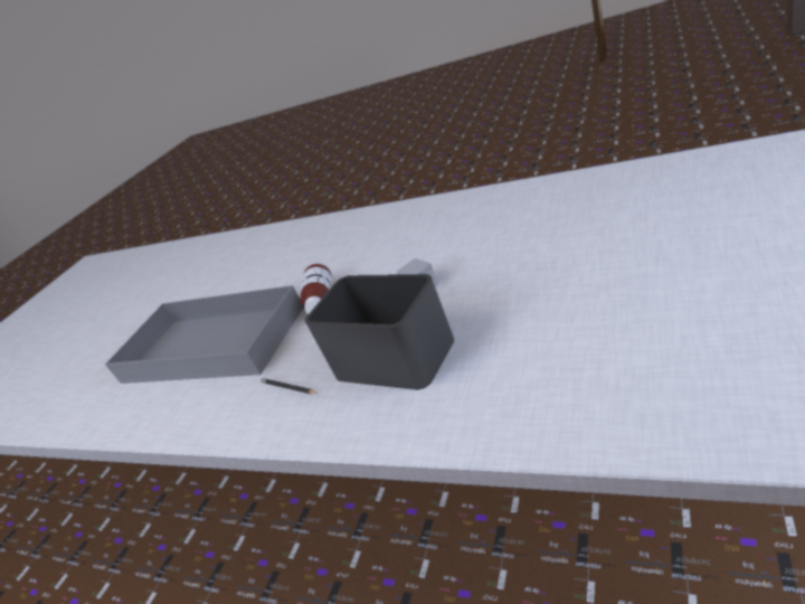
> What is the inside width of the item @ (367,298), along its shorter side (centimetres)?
9.9
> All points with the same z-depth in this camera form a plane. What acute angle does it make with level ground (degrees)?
58
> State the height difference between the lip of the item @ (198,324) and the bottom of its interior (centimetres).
4.6
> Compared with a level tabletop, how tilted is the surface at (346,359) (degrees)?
90
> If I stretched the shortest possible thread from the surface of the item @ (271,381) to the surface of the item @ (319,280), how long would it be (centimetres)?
13.8
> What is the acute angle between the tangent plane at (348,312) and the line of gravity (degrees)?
0
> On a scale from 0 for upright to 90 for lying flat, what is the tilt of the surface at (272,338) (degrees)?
0
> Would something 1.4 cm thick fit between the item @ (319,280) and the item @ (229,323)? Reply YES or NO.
NO
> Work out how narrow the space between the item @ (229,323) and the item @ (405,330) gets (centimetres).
14.0
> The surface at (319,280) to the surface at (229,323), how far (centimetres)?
21.0
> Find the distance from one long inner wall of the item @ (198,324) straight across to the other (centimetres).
16.9
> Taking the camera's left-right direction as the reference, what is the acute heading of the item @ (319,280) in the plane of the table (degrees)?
86
